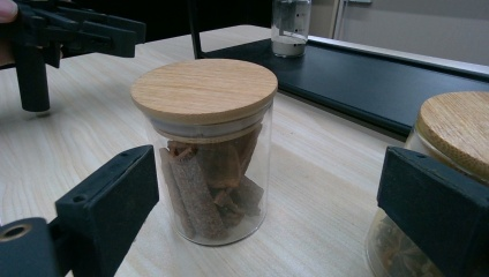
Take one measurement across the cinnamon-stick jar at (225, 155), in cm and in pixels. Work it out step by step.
Actual size ≈ 10.4 cm
Edge pixels: (195, 60), (251, 233)
Size in the image = √((251 − 195)² + (233 − 60)²) = 182 px
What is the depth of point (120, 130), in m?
0.248
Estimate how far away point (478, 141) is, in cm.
8.0
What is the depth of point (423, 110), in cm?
9.7
